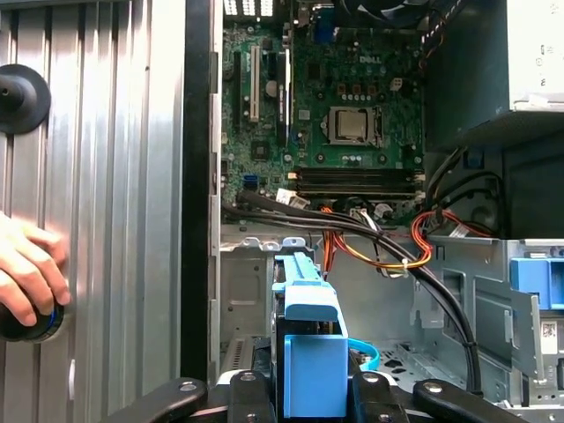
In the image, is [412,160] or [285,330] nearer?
[285,330]

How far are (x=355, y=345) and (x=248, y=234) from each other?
0.601 ft

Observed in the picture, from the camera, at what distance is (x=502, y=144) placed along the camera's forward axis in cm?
39.4

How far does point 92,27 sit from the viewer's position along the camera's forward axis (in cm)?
42.2

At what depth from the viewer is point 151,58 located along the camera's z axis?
0.43 m

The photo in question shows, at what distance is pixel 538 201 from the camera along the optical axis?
0.38 meters

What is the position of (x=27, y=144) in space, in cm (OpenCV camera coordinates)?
(-30.7, -8.6, 41.5)

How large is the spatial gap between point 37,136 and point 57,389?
0.995 feet

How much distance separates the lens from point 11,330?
359mm

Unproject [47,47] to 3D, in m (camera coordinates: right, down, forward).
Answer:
(-0.289, -0.207, 0.423)

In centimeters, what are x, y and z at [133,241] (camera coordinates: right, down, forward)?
(-17.9, 3.1, 41.7)

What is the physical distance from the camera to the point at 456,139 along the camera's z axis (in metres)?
0.37

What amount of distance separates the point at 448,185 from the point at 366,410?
390mm

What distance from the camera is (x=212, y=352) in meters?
0.25

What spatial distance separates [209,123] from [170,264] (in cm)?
22.3

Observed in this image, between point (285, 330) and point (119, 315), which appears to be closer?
point (285, 330)

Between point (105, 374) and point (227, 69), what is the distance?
0.39 metres

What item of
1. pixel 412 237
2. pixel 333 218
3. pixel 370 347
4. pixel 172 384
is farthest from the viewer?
pixel 412 237

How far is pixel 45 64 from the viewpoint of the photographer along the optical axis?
421 millimetres

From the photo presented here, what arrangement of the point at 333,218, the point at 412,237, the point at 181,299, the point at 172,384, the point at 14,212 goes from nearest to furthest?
the point at 172,384 → the point at 181,299 → the point at 333,218 → the point at 412,237 → the point at 14,212

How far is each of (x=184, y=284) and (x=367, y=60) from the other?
34.0 centimetres

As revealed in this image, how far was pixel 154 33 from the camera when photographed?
428 millimetres
